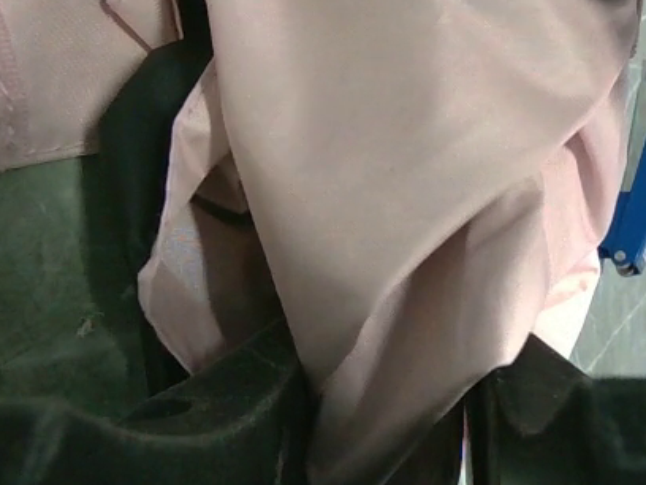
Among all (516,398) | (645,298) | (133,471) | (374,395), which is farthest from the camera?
(645,298)

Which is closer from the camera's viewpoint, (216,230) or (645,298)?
(216,230)

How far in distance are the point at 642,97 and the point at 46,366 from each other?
14.91 inches

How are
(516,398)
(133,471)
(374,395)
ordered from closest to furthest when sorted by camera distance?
(133,471), (516,398), (374,395)

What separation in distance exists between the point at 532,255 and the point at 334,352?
0.031 m

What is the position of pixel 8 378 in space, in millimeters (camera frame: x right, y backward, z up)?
(-43, -106, -19)

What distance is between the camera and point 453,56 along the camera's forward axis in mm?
93

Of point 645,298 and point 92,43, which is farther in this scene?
point 645,298

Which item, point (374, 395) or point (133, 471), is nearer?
point (133, 471)

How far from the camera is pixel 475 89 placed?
9.3 centimetres

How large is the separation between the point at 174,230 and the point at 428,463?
2.09 inches

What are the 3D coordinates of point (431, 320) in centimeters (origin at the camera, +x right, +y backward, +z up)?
(1.5, -9.5, -1.1)

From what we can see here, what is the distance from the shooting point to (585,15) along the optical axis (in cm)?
9.9

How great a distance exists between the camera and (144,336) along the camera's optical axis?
124 millimetres

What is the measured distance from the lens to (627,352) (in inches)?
21.18

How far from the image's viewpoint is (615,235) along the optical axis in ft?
1.215

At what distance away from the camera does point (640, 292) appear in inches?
22.62

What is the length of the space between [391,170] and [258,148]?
0.019 m

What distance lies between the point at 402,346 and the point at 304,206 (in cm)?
2.4

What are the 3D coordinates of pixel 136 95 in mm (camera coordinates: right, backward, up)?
(-29, -113, 23)

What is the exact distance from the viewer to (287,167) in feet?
0.314

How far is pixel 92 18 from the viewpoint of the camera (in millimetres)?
111

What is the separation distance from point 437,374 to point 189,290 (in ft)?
0.143
